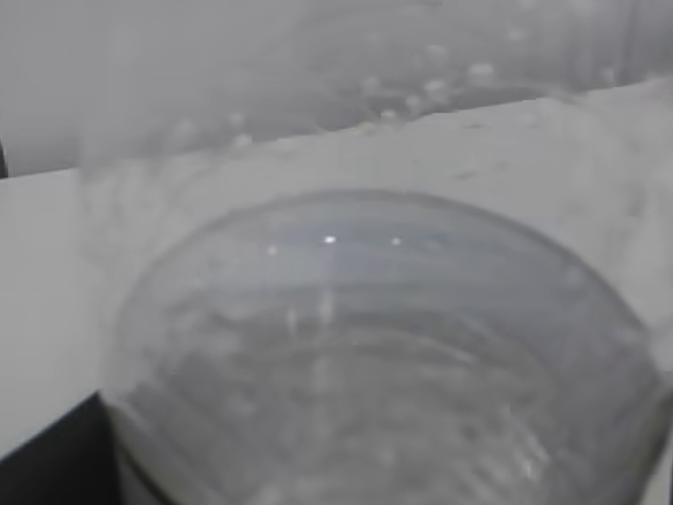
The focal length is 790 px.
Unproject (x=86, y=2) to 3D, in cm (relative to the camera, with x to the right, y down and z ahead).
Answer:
(-10.2, -10.3, 33.5)

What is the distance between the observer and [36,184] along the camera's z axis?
0.341m

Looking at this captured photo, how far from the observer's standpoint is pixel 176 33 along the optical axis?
1.148 feet

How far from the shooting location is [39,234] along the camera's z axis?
0.307 meters

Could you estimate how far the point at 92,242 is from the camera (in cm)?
30.0

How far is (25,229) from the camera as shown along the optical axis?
0.310 metres

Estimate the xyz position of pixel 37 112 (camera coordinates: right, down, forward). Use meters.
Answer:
(-0.127, -0.060, 0.351)

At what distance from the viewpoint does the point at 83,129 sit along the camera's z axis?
0.361m

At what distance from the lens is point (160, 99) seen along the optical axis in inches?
13.99

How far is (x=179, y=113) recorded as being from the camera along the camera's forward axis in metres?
0.357

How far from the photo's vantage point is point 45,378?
241mm
